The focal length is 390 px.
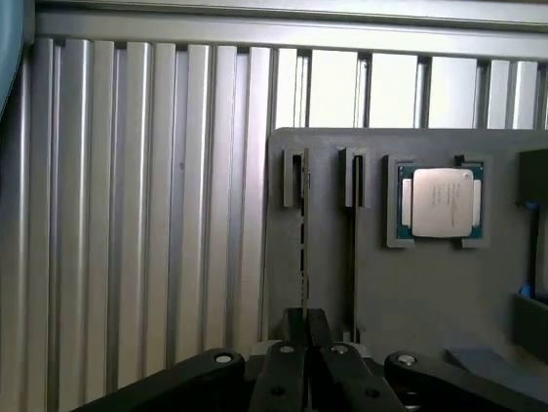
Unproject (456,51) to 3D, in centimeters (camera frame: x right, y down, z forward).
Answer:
(12.0, -10.2, 25.2)

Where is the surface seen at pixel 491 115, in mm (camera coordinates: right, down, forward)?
(145, -60, 254)

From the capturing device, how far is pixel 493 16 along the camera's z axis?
0.250 m

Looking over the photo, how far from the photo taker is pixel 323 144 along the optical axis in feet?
0.813

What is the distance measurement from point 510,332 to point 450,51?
0.190m

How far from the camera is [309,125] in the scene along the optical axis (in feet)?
0.826

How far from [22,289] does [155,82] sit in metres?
0.165

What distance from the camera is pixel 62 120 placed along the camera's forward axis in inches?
9.88

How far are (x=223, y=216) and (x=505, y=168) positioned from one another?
18.7 cm

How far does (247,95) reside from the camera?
0.253 metres

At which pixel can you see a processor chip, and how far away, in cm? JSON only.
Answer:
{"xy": [439, 200], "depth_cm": 23.6}

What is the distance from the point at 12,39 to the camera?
0.681 ft

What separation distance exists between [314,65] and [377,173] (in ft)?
0.267

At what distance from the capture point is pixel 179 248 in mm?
255

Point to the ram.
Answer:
[301, 234]

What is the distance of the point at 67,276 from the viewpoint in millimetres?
254

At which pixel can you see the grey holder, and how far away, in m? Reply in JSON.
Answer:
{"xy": [429, 303], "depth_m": 0.251}
